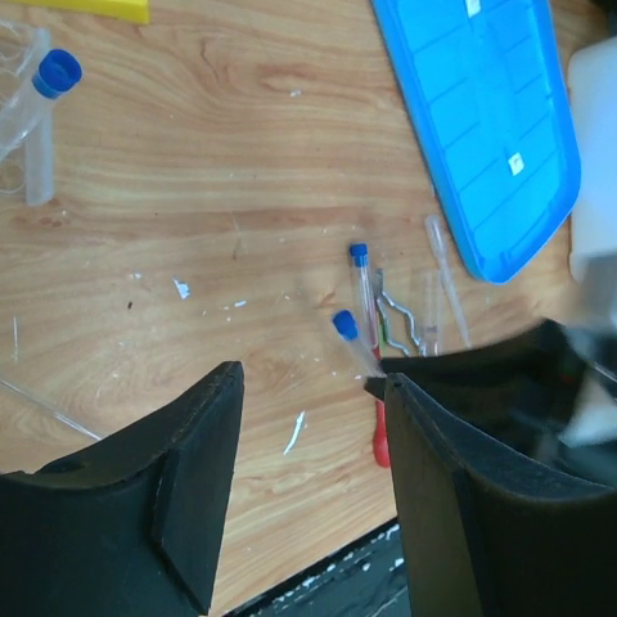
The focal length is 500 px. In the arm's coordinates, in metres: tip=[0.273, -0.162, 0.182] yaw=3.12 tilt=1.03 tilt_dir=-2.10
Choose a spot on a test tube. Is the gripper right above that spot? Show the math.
Test tube: pixel (58, 73)
Going straight down, the gripper lands at: (124, 334)
Offset right in the picture: about -0.053 m
Offset up in the picture: about 0.103 m
Picture right, in the arm's axes = (cos(yaw), sin(yaw)) = (cos(3.12), sin(3.12)) = (-1.000, 0.022)
Picture up, in the arm's axes = (-sin(yaw), cos(yaw)) = (-0.022, -1.000)
Move = offset right * picture right + offset up * picture up = -0.053 * (-1.000, 0.022) + 0.103 * (-0.022, -1.000) = (0.051, -0.104) m
Target = tip + move = (0.273, -0.162) + (0.051, -0.104) = (0.324, -0.266) m
Length of the move = sqrt(0.051^2 + (-0.104)^2) = 0.116 m
Lined up (within 0.02 m)? 0.116 >= 0.02, so no
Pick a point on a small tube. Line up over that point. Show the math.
Small tube: pixel (359, 251)
Going straight down, the gripper lands at: (124, 334)
Offset right in the picture: about 0.173 m
Offset up in the picture: about 0.060 m
Picture right, in the arm's axes = (cos(yaw), sin(yaw)) = (cos(3.12), sin(3.12)) = (-1.000, 0.022)
Picture up, in the arm's axes = (-sin(yaw), cos(yaw)) = (-0.022, -1.000)
Move = offset right * picture right + offset up * picture up = 0.173 * (-1.000, 0.022) + 0.060 * (-0.022, -1.000) = (-0.174, -0.056) m
Target = tip + move = (0.273, -0.162) + (-0.174, -0.056) = (0.099, -0.218) m
Length of the move = sqrt((-0.174)^2 + (-0.056)^2) = 0.183 m
Lined up already (within 0.02 m)? 0.183 >= 0.02, so no
